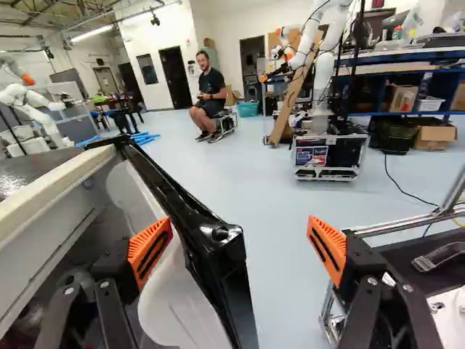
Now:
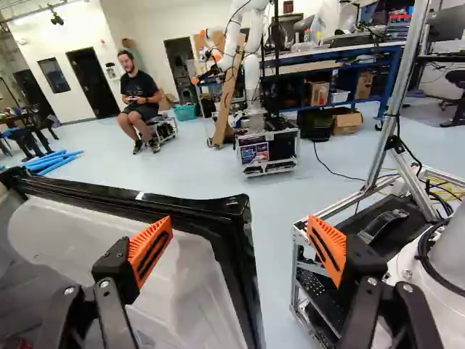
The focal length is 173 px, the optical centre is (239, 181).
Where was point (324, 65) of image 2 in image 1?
[414, 66]
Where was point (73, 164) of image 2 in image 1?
[151, 145]
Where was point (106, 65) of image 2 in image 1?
[188, 62]
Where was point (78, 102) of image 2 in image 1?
[162, 93]
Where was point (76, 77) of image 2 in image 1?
[163, 71]
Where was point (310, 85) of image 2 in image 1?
[393, 88]
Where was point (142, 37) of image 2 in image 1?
[220, 36]
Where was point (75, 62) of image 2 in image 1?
[165, 59]
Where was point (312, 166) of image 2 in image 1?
[377, 180]
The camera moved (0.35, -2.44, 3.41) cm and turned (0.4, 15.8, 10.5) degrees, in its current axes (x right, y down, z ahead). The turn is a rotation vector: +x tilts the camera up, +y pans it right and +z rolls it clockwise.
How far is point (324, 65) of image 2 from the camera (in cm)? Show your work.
In image 1: (414, 66)
Lens distortion: too large to triangulate
Depth ≈ 199.2 cm
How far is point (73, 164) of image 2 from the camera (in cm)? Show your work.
In image 1: (151, 145)
Lens distortion: small
Without the rotation = (151, 145) rotated by (-0.4, -15.8, -10.5) degrees = (73, 164)
Disparity in x = 73 - 73 = 0 px, too small to triangulate
Depth ≈ 269.2 cm
